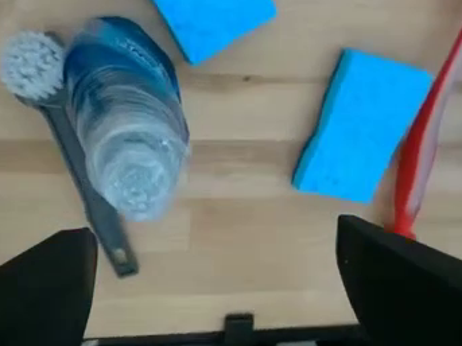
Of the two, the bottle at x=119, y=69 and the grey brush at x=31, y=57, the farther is the grey brush.
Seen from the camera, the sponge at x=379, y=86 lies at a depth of 11 inches.
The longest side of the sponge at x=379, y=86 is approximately 4 inches.
